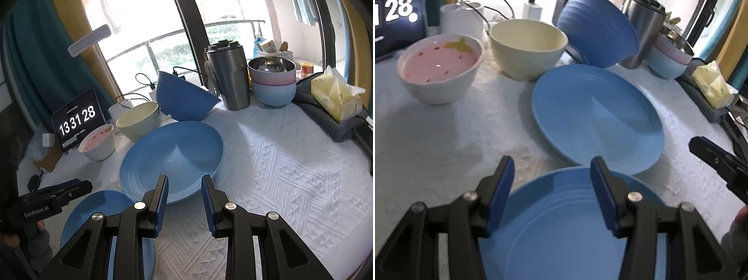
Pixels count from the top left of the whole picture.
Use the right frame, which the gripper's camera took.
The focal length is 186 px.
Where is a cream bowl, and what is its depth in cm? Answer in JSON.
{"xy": [529, 52], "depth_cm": 22.3}
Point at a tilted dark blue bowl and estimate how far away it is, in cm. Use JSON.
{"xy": [598, 32], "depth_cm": 25.8}
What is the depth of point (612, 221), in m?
0.068
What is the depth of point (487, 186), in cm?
8.4
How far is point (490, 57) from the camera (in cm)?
30.5
